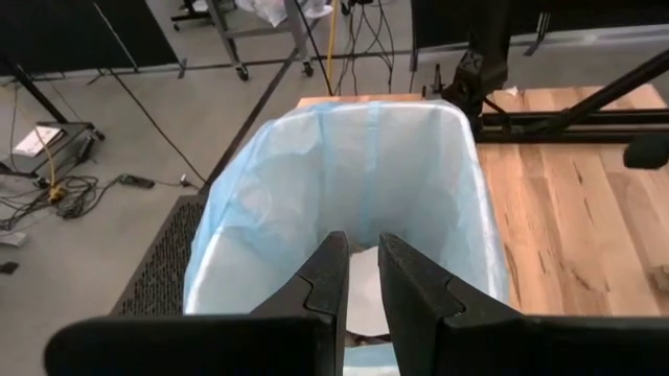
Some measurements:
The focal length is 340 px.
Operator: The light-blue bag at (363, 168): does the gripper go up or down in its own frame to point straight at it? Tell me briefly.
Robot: Go down.
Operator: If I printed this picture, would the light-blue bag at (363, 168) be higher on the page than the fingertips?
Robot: Yes.
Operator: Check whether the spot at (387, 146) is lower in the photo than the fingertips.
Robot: No.
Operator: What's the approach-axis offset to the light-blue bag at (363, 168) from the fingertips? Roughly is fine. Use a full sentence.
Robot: Counting only the direction the gripper points, the light-blue bag at (363, 168) is ahead of the jaw tips by 22 centimeters.
